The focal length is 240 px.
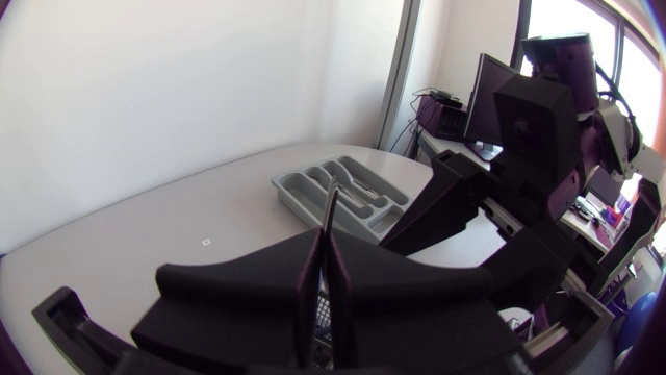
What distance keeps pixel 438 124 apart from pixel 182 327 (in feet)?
4.484

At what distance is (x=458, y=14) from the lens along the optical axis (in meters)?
1.497

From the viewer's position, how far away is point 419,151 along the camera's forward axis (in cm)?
152.8

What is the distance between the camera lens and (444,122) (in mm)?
1189

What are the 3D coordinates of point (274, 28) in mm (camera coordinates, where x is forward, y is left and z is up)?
(626, 151, 436)

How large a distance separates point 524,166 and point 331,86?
917 mm

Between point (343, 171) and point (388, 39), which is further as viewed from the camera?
point (388, 39)

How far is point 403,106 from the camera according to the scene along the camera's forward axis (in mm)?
1438

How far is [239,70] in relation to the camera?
620 mm

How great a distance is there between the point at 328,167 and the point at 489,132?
3.131 ft

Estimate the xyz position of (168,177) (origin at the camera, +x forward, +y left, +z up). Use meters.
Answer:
(0.589, 0.457, -0.023)

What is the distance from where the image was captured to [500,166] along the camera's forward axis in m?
0.111

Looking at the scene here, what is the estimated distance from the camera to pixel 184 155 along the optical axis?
60.8 cm

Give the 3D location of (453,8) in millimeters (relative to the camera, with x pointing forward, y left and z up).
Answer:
(1500, -1157, 1431)

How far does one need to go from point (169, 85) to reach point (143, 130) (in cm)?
13.5

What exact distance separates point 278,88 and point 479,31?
1895 millimetres

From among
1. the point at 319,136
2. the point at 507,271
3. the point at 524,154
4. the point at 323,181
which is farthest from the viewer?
the point at 319,136

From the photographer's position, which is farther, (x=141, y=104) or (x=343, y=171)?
(x=343, y=171)

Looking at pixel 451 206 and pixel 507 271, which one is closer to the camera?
pixel 507 271

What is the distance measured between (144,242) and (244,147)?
1.499 ft

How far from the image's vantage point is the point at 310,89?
0.868 m

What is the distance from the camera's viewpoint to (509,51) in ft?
4.424

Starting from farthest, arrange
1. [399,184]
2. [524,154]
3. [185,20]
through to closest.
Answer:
[399,184] > [185,20] > [524,154]
